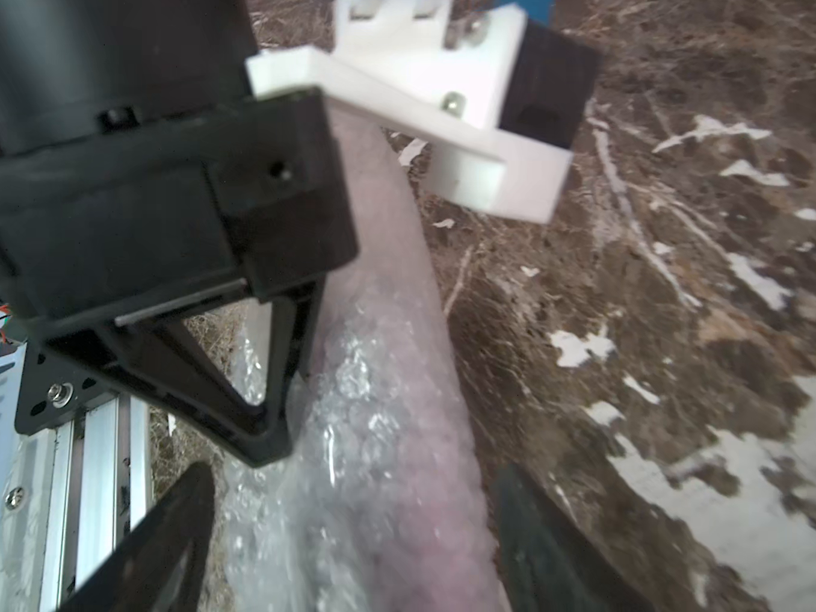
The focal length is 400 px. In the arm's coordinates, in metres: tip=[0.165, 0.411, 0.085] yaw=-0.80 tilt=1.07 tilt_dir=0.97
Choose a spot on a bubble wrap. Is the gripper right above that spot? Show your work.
Bubble wrap: at (376, 440)
Where the gripper would land: (372, 490)
Offset right in the image ≈ 0.003 m
Offset up in the image ≈ 0.011 m
Image right, in the arm's axes = (cos(yaw), sin(yaw)) = (cos(-0.80), sin(-0.80)) = (0.697, -0.717)
Image up, in the arm's axes = (-sin(yaw), cos(yaw)) = (0.717, 0.697)
Move = offset right · image right + offset up · image up = 0.003 · (0.697, -0.717) + 0.011 · (0.717, 0.697) = (0.010, 0.006) m
Target = tip + move = (0.165, 0.411) + (0.010, 0.006) = (0.175, 0.417) m
Length of the move = √(0.010² + 0.006²) = 0.012 m
Lined up (within 0.02 m)? 0.012 < 0.02, so yes
